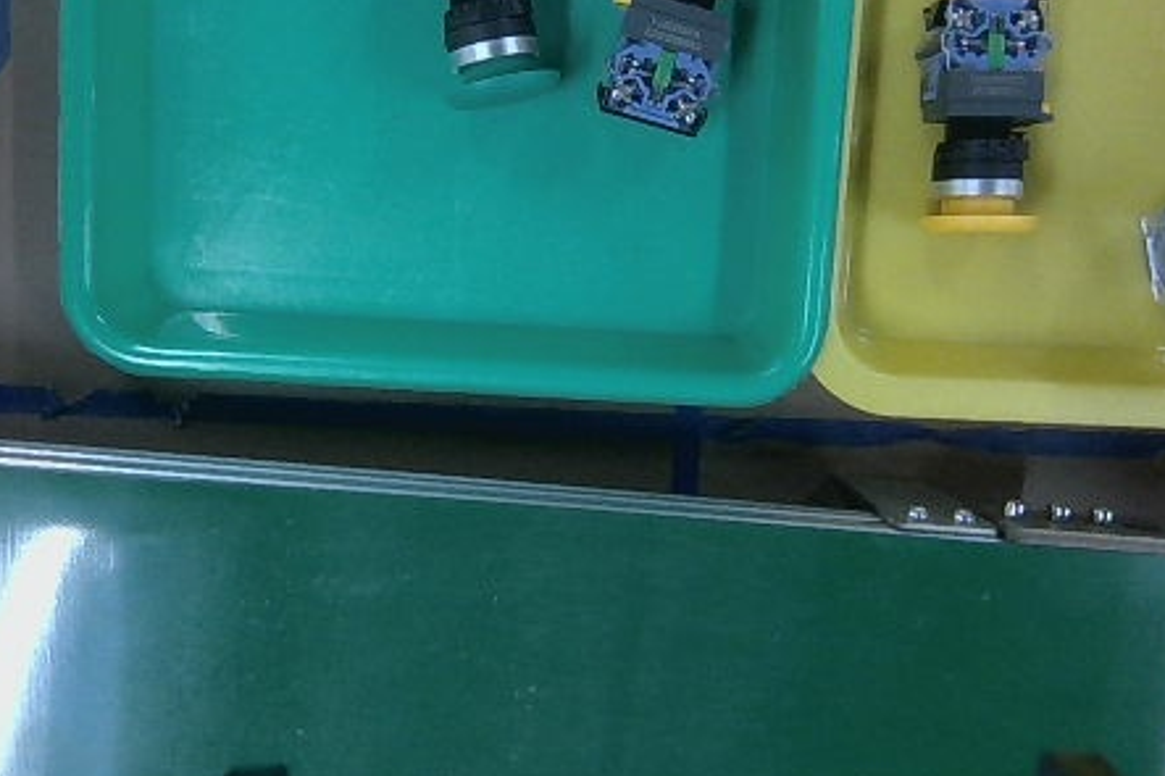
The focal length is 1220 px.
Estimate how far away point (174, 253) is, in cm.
41.9
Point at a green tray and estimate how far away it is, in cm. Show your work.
Location: (287, 214)
Edges: (63, 51), (846, 61)
Span in pixels = √((846 - 63)² + (61 - 51)²) = 783 px
Real span ≈ 25.0 cm
Distance = focal length · real span / span in pixels = 1220 · 25.0 / 783 = 39.0 cm
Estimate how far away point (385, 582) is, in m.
0.369
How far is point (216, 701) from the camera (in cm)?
37.3
